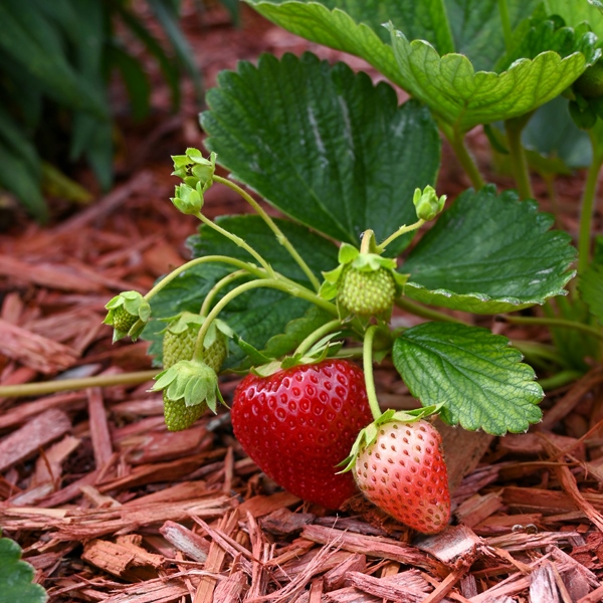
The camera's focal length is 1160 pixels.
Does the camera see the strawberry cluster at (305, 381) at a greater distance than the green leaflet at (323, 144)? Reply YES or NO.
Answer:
NO
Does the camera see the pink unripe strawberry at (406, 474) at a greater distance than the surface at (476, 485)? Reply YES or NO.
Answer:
NO
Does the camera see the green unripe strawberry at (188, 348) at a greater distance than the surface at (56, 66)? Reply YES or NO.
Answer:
NO
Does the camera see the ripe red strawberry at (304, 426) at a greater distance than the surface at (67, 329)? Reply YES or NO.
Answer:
NO
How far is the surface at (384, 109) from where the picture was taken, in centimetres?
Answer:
37.6 cm
